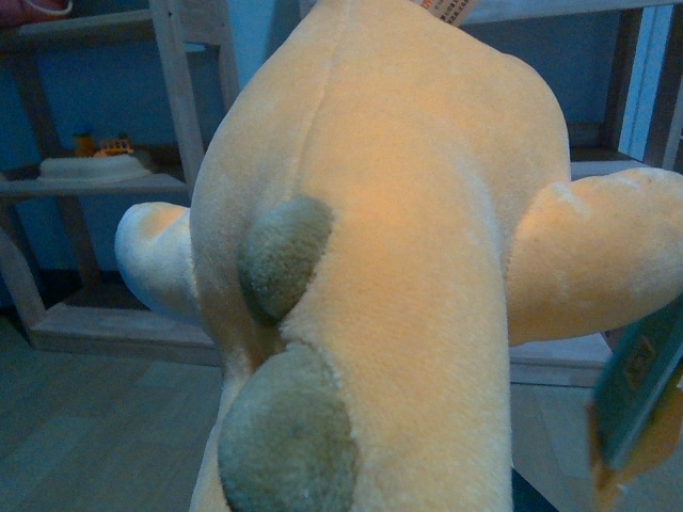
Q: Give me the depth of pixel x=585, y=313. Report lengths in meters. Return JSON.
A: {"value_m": 0.101}
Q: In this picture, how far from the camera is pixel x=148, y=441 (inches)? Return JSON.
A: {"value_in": 33.2}
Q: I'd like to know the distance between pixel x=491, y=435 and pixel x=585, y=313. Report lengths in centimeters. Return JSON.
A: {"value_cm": 5.5}
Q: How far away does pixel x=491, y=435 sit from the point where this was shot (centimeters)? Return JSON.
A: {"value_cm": 6.3}
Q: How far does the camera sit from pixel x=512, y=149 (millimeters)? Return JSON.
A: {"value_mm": 101}
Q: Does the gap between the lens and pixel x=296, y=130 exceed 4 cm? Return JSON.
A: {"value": true}
